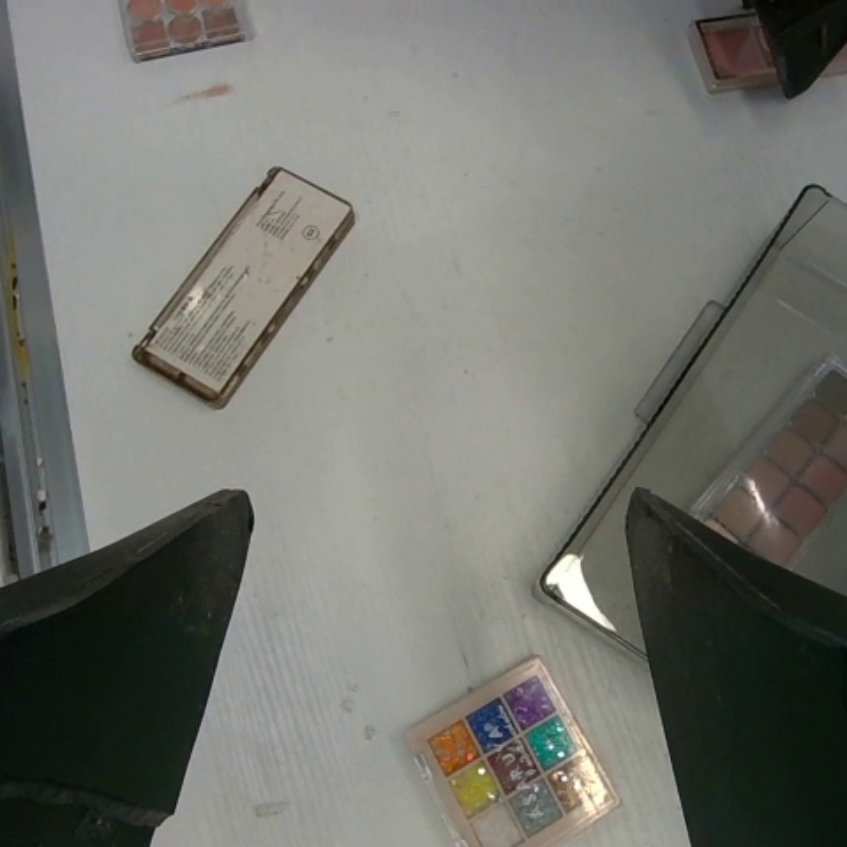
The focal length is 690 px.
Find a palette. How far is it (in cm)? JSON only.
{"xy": [507, 759], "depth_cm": 29.7}
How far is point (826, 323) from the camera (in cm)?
36.8
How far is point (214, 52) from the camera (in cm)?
40.2
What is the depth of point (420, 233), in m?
0.374
